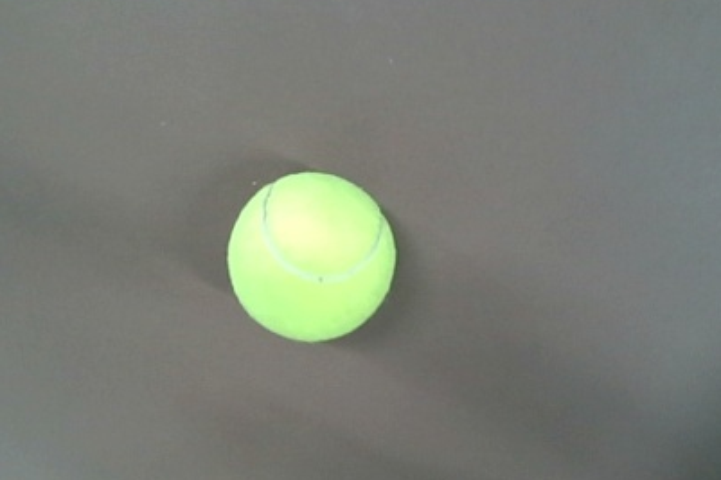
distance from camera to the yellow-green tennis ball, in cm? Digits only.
26.4
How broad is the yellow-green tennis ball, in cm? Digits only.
6.6
